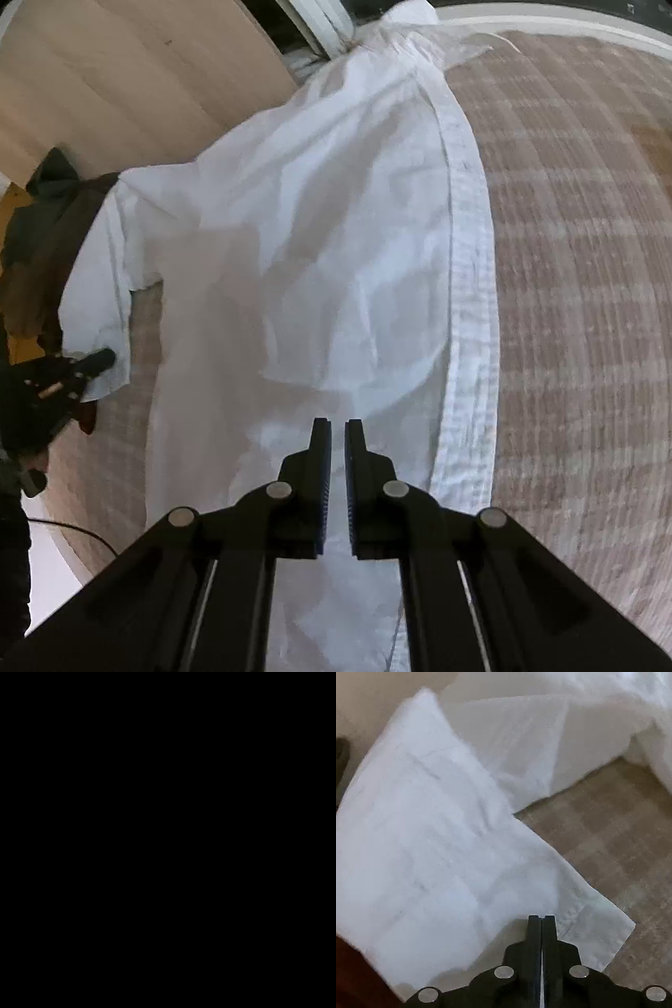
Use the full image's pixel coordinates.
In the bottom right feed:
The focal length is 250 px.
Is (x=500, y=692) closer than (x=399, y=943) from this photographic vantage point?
No

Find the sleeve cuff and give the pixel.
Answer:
[585, 927]

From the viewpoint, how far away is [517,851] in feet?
0.45

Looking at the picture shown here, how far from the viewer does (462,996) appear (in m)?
0.07

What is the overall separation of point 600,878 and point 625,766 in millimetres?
87

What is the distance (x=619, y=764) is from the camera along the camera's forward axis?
155 millimetres

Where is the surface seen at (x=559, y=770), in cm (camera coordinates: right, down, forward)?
(3.7, -4.9, 16.2)

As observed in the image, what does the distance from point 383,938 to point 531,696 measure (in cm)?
18.7

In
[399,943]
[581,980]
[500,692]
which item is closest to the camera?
[581,980]

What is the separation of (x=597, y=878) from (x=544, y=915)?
0.04m

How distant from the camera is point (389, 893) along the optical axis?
0.12 m

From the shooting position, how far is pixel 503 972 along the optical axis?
7.4 cm

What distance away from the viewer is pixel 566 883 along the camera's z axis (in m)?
0.13

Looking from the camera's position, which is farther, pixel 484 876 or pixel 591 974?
pixel 484 876

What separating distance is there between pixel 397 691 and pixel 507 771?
0.596 feet

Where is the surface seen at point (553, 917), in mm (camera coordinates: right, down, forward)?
(23, 37, 110)

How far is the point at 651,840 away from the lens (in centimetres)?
12.2

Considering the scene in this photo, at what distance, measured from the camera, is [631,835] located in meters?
0.13
